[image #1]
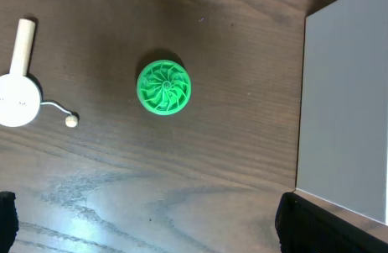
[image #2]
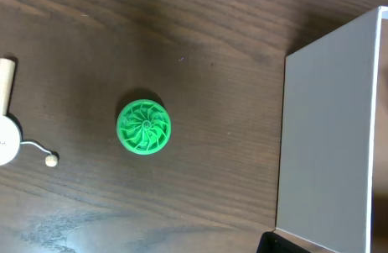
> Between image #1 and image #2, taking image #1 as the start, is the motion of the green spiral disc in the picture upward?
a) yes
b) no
b)
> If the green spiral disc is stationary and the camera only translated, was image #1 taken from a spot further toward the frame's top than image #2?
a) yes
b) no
b)
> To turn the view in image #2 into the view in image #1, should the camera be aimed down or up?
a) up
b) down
b)
